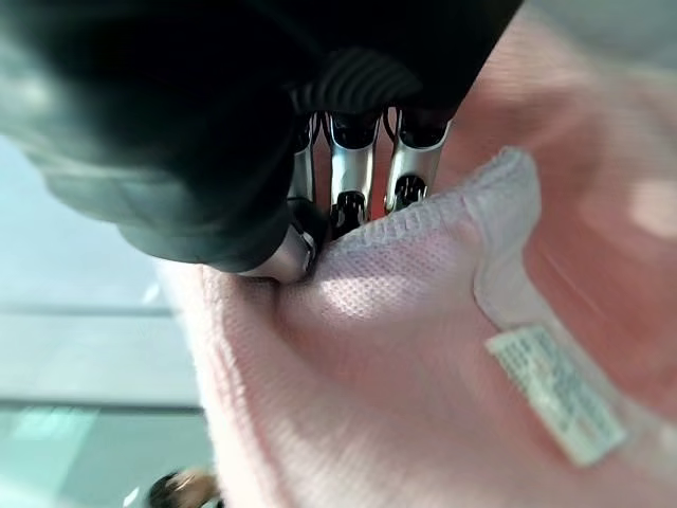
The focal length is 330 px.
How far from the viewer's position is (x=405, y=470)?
0.377 feet

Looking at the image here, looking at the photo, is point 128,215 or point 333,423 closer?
point 128,215

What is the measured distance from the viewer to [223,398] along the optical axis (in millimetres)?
107

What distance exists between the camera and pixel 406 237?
11.2cm

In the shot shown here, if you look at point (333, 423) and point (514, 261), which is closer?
point (333, 423)

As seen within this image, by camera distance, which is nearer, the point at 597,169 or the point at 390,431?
the point at 390,431

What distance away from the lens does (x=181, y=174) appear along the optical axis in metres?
0.06

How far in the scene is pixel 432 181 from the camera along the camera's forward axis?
12.4 cm

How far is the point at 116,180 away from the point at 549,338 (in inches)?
7.37

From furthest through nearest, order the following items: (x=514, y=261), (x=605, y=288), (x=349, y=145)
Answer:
(x=605, y=288) → (x=514, y=261) → (x=349, y=145)

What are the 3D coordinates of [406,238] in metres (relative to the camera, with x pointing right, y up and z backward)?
(0.028, 0.011, -0.112)

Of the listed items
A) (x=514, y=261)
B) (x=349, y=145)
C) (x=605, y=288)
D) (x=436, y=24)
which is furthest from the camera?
(x=605, y=288)

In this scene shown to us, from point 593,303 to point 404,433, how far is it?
14.9 cm

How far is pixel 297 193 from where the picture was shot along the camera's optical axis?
11.9 centimetres

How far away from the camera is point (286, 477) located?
0.342ft

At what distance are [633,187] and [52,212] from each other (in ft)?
1.53

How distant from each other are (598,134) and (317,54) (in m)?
0.23

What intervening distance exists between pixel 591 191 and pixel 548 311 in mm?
89

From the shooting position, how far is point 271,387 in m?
0.11

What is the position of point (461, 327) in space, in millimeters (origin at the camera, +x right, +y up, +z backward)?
(61, -25, -147)

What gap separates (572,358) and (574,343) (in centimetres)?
1.2

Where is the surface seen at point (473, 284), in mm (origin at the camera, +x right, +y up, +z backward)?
(64, -6, -142)

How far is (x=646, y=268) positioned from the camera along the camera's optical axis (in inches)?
7.47
